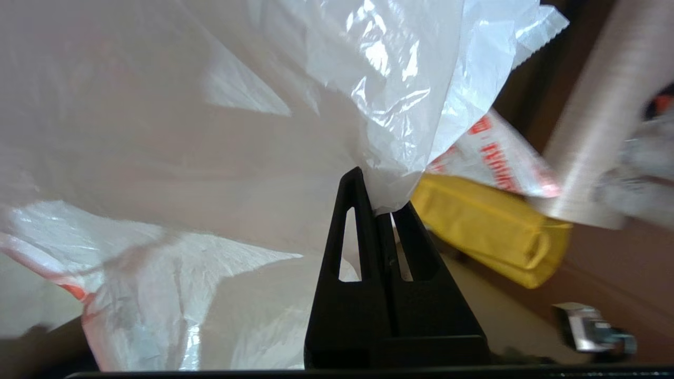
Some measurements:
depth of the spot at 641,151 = 657 mm
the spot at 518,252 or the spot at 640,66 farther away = the spot at 518,252
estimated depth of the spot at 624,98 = 614 mm
